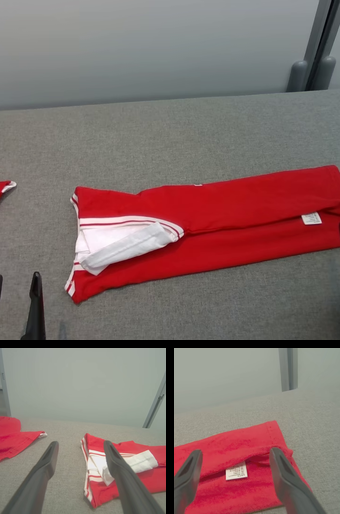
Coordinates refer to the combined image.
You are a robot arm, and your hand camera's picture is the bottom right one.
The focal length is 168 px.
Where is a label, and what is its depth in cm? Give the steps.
Pixel: (236, 471)
Edge pixels: (225, 472), (246, 469)
Apparent span = √((246 − 225)² + (472 − 469)²) = 21 px
Real span ≈ 2.5 cm
Depth = focal length × real span / apparent span = 168 × 2.5 / 21 = 20.0 cm
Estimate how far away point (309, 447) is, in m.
0.23
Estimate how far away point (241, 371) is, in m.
0.66
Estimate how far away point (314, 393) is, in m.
0.37
